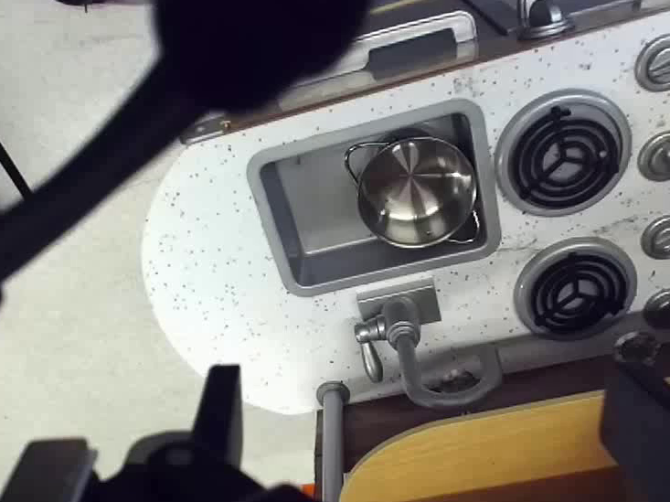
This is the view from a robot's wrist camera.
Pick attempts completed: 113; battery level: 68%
For my lab report, what is the width of the shiny silver pot at column 418, row 193? In cm, please. Number only.
=> 13.4
Could you estimate how far the grey sink at column 325, row 205 is from the camera? In cm, please. Number only.
=> 78.7
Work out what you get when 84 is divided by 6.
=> Dividing 84 by 6 gives 14.
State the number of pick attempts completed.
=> 113 pick attempts
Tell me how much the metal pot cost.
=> The photo can't show what the pot cost, so I can't tell.
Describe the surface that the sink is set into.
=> A white countertop with dark speckles
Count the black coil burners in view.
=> Two coil burners
